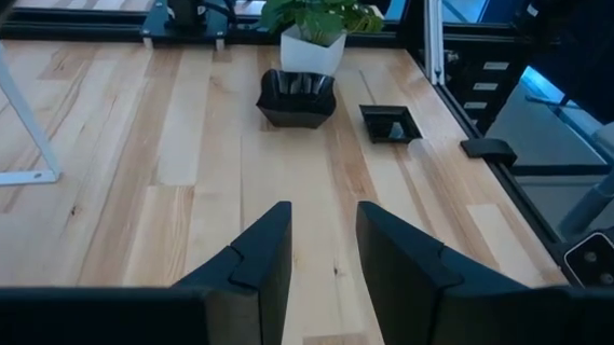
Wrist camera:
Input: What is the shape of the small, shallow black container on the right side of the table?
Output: It is roughly square.
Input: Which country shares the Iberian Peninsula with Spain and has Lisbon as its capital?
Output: The country is Portugal.
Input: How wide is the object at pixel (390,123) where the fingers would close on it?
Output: To grasp the object at pixel (390,123), the gripper must open about 60 millimetres.
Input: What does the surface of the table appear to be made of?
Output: Light-coloured wood
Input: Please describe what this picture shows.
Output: A pair of dark gripper fingers points across a tabletop towards a potted plant and two black containers, with dark framing along the edges.
